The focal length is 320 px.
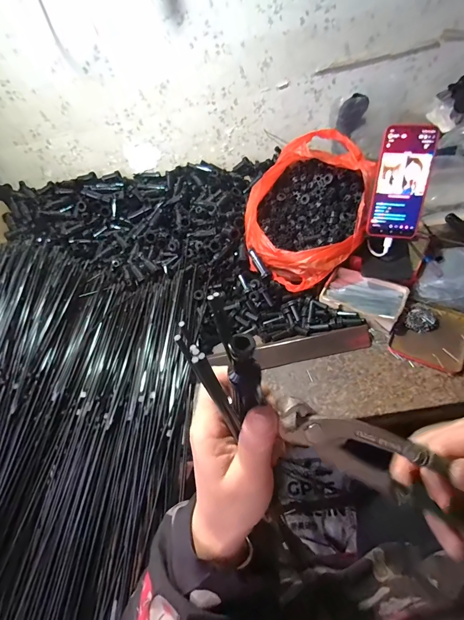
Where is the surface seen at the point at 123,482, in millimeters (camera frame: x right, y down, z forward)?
(-147, 232, 430)

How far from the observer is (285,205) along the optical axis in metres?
0.63

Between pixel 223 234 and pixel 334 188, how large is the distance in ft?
0.75

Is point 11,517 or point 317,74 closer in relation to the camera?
point 11,517

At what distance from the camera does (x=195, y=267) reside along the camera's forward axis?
630 mm

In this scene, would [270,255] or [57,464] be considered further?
[270,255]

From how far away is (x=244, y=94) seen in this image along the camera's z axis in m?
0.72

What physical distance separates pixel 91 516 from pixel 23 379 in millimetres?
220

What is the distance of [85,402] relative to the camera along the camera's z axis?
492 mm

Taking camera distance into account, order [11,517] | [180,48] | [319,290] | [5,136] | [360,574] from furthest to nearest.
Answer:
[5,136]
[180,48]
[319,290]
[11,517]
[360,574]

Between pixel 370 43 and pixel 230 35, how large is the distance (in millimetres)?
293

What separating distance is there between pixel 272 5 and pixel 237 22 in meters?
0.07

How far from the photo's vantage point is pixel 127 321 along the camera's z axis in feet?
1.87

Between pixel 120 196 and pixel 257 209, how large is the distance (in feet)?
1.20

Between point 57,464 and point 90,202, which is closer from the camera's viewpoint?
point 57,464

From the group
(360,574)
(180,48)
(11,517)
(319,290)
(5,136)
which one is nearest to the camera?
(360,574)

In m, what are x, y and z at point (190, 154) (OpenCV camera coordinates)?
(-0.104, -0.392, 0.805)

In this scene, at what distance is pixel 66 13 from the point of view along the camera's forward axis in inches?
23.09

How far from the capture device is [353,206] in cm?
57.9

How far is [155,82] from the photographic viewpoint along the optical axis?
683 mm

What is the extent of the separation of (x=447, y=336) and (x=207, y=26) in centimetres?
71.8

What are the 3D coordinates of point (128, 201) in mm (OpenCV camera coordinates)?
(-256, -268, 790)

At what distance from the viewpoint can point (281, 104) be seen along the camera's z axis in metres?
0.74
